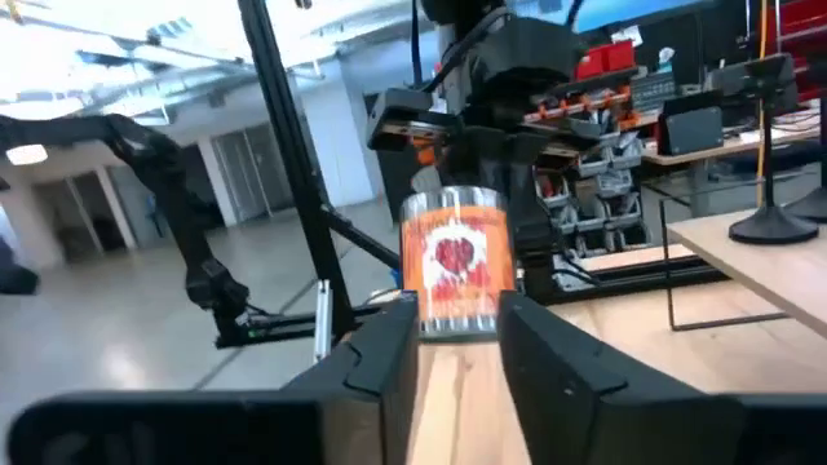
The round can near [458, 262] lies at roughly 24.3cm from the camera.
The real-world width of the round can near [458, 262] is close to 6.7cm.
